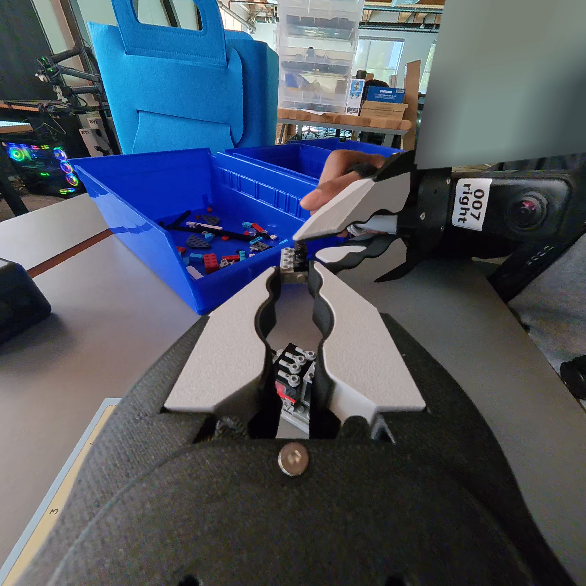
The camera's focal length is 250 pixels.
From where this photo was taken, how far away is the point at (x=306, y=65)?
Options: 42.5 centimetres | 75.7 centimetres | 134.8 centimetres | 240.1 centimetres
134.8 centimetres

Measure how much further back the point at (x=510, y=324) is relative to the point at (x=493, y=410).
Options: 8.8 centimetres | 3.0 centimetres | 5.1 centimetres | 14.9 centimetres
8.8 centimetres

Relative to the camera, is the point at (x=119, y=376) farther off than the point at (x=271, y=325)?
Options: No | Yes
Yes

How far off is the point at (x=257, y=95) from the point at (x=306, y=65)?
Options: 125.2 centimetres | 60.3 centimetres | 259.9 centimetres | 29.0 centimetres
125.2 centimetres

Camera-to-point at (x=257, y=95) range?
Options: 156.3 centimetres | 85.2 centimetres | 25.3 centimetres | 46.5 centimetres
46.5 centimetres

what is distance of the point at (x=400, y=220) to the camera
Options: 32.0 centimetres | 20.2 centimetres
20.2 centimetres

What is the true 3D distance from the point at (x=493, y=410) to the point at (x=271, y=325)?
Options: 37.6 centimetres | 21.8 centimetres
21.8 centimetres

